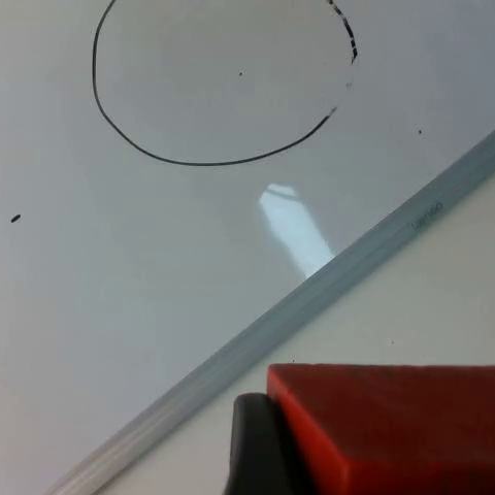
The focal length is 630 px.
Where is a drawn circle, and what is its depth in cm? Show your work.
Pixel: (207, 83)
Endpoints: (93, 83), (350, 83)
Apparent span = 350 − 93 = 257 px
Real span ≈ 14.3 cm
Depth = focal length × real span / apparent span = 630 × 14.3 / 257 = 35.1 cm
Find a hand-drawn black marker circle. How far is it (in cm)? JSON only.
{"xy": [301, 139], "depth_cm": 35.3}
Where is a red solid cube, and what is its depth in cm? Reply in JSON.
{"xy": [382, 430], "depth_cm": 9.4}
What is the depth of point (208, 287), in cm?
34.2
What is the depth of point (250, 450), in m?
0.090
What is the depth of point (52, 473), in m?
0.328
